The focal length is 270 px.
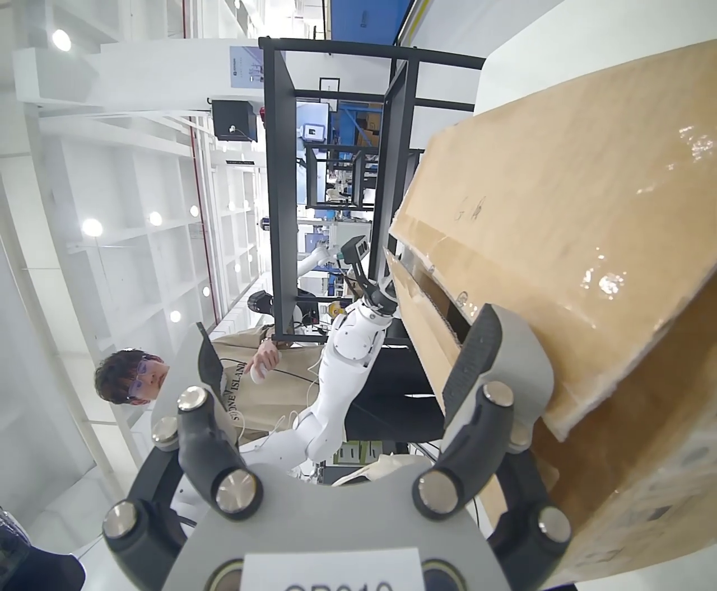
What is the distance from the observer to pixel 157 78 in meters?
2.856

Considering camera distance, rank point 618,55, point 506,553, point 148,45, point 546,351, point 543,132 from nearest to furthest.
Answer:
point 506,553, point 546,351, point 543,132, point 618,55, point 148,45

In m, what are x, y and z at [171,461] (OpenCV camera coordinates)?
(-0.049, 0.044, 0.074)

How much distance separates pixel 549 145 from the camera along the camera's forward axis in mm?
109

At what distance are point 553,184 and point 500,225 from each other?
0.031 meters

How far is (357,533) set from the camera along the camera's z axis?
2.10 inches

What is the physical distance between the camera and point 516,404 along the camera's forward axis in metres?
0.075

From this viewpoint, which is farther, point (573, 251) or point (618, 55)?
point (618, 55)

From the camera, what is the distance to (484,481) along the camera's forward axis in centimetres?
6.3

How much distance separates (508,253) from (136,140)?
5.068m

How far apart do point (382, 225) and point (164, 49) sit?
12.792 ft

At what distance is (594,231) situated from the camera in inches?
3.18

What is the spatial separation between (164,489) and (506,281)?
138 mm

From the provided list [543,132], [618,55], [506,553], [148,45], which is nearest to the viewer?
[506,553]

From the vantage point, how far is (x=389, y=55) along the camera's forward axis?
0.616m

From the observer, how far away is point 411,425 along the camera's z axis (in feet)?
3.128

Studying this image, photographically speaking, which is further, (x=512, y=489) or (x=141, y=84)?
(x=141, y=84)

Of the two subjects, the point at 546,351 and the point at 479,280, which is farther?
the point at 479,280

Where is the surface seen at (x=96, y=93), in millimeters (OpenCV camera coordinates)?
(-2999, -2485, 2851)

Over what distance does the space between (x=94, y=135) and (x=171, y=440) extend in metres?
4.708

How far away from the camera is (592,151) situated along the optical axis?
0.288 feet

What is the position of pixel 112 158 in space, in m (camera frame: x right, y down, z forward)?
(-3.140, -1.906, 3.349)
